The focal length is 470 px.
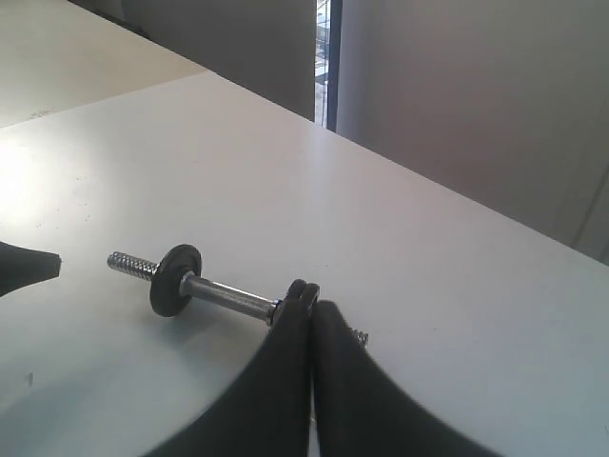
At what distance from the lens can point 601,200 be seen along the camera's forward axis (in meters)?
1.181

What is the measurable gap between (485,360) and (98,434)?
1.391ft

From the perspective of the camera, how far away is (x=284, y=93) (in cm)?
191.1

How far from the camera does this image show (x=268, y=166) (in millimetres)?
870

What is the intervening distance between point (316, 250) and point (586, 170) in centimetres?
85.3

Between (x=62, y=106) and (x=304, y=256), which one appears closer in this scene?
(x=304, y=256)

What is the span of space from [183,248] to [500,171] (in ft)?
3.507

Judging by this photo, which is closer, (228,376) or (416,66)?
(228,376)

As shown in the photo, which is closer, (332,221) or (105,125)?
(332,221)

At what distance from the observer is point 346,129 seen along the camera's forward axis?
68.56 inches

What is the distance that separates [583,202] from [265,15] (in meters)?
1.273

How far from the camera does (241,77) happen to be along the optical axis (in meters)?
2.082

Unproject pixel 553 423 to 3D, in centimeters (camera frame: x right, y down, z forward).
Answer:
(25.6, 22.1, 48.6)

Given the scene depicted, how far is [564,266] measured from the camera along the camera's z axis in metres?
0.668

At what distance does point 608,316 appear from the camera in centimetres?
59.8

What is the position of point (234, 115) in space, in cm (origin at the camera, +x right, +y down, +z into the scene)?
(-15.2, -20.3, 103.3)

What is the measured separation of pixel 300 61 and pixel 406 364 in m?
1.429

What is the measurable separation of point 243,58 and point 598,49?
135.8cm

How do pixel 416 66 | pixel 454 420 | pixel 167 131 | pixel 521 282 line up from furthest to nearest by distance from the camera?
pixel 416 66 → pixel 167 131 → pixel 521 282 → pixel 454 420

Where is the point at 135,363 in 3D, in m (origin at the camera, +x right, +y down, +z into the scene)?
(-0.192, 0.178, 0.541)

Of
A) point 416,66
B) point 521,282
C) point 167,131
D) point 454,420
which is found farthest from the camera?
point 416,66

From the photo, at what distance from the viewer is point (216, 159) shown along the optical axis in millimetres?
886

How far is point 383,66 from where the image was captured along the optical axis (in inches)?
59.36
